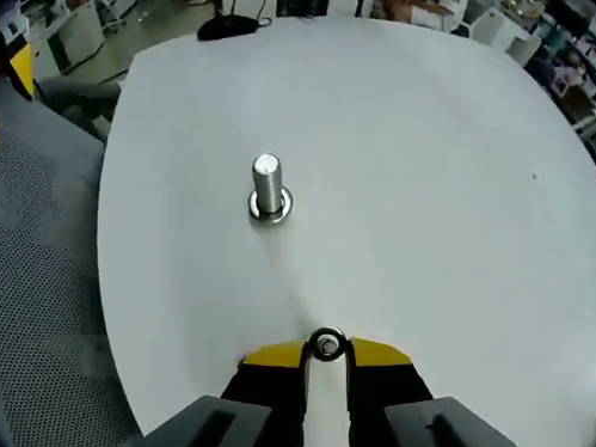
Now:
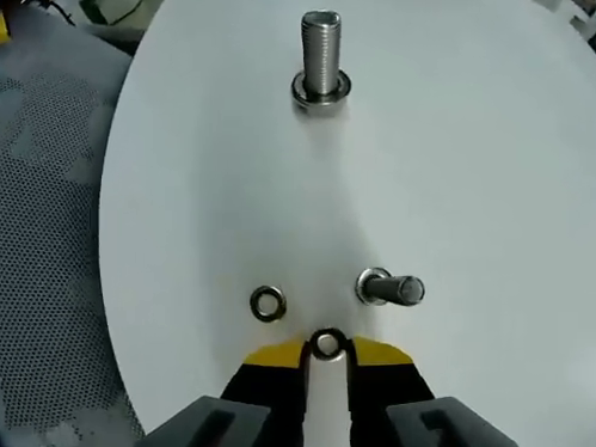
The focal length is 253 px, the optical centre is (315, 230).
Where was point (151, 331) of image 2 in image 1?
[162, 396]
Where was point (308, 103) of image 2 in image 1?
[261, 220]
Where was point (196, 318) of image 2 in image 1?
[198, 384]
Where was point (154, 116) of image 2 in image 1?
[136, 219]
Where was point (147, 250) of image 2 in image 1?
[151, 336]
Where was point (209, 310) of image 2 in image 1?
[207, 377]
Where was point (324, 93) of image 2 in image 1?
[273, 212]
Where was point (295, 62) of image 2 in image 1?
[248, 171]
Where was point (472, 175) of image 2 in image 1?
[393, 256]
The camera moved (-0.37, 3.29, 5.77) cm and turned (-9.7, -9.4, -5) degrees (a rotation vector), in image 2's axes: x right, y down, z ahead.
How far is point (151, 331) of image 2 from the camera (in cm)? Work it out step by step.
Same point in image 1: (162, 396)
Lens distortion: too large to triangulate
Depth by eye ≈ 12.5 cm
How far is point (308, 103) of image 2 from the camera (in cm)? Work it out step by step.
Same point in image 1: (261, 220)
Lens distortion: too large to triangulate
Depth by eye ≈ 13.9 cm
